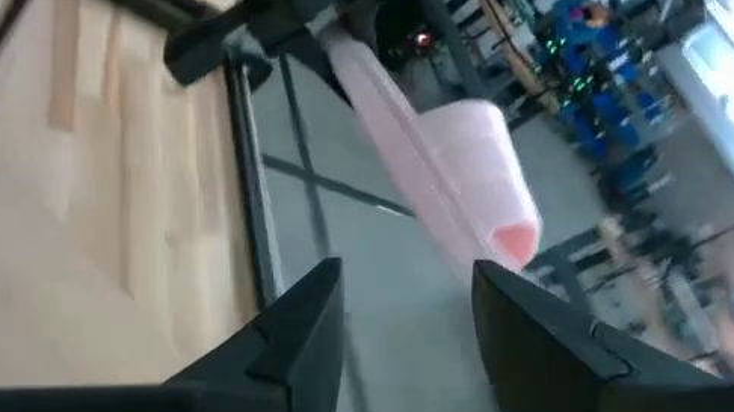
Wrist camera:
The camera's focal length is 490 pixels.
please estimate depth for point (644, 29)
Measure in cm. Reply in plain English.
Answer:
Looking through the camera, point (644, 29) is about 399.6 cm away.
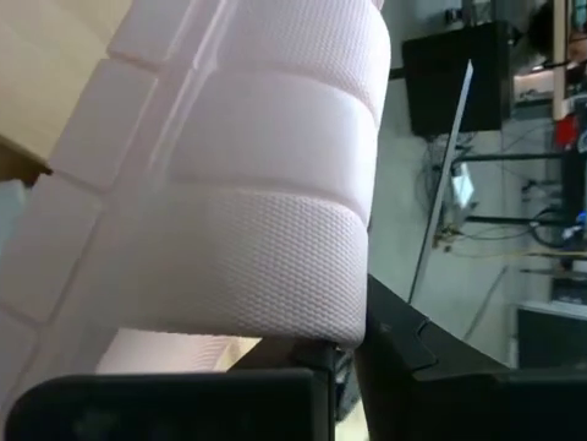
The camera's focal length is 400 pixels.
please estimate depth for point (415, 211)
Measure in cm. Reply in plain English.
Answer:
Looking through the camera, point (415, 211) is about 299.4 cm away.
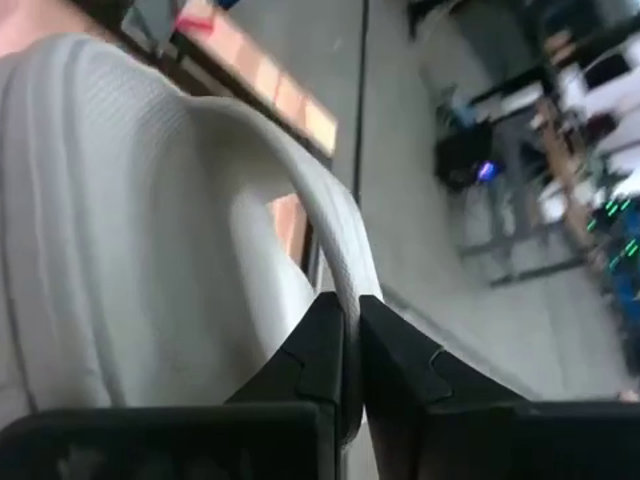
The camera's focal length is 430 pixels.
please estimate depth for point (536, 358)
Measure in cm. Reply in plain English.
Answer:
Looking through the camera, point (536, 358) is about 395.6 cm away.
